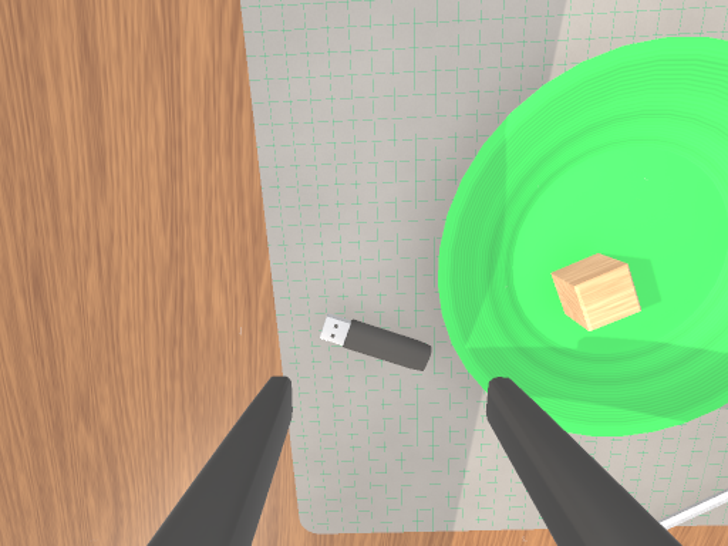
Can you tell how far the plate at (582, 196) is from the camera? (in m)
0.161 m, roughly.
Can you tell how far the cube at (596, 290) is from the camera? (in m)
0.149 m, roughly.
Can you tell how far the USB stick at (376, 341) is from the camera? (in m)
0.175 m, roughly.
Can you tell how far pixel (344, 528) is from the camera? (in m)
0.217 m, roughly.
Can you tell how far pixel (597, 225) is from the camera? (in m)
0.164 m, roughly.
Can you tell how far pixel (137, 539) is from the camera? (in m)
0.224 m, roughly.
